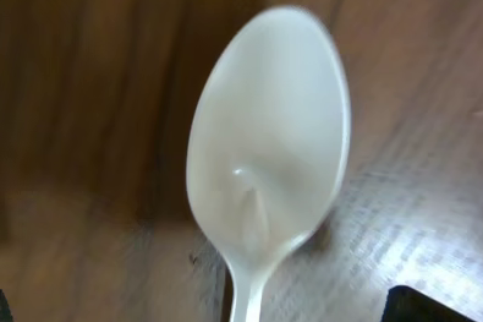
how much up/down does the arm need to go, in the gripper frame, to face the white spoon at pixel (x=270, y=129) straight on
(in cm) -> up by 4.0
how far forward must the claw go to be level with the white spoon at pixel (x=270, y=129)
(in cm) Just the number. -> 2.3
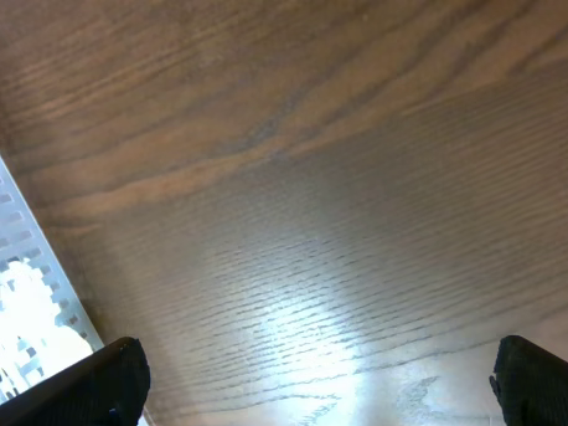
how far forward must the claw go to be level with the white basket at pixel (x=8, y=328)
(in cm) Just the number. -> 11.8
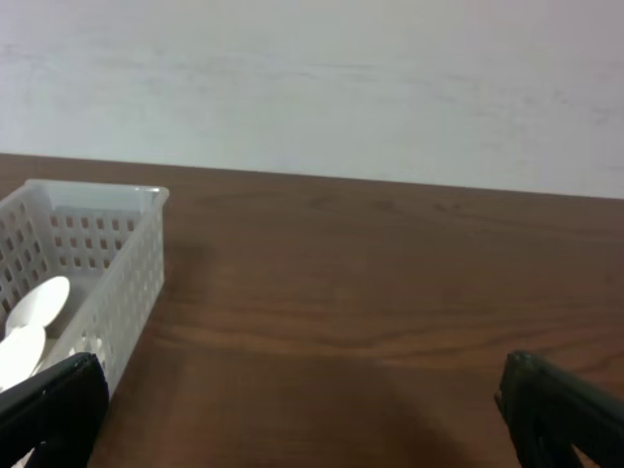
how far forward must the claw go to be level with the white basket at pixel (x=74, y=229)
(in cm) Just the number. -> 25.3
